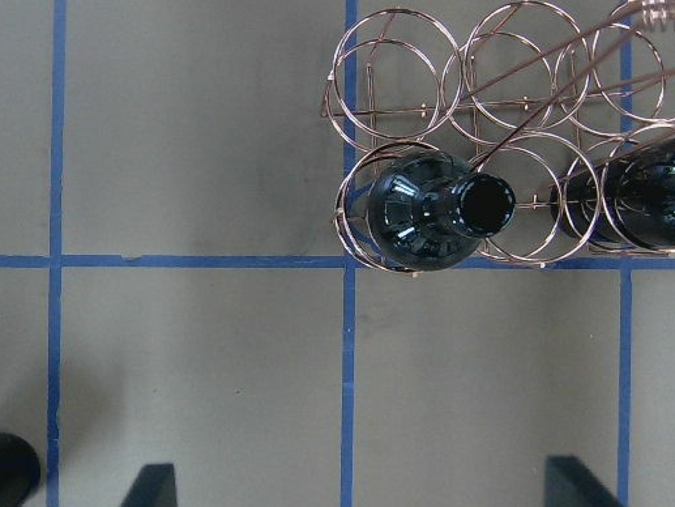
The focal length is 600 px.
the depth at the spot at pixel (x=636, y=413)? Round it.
53 centimetres
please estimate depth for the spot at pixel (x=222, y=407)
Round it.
50 centimetres
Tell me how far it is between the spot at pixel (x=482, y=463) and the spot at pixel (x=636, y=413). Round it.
14 centimetres
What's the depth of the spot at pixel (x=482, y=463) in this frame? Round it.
52 centimetres
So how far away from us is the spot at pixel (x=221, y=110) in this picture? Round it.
50 centimetres
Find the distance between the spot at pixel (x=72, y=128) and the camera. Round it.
49 centimetres
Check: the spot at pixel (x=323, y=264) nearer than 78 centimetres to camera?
yes
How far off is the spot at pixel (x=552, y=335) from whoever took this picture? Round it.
52 centimetres
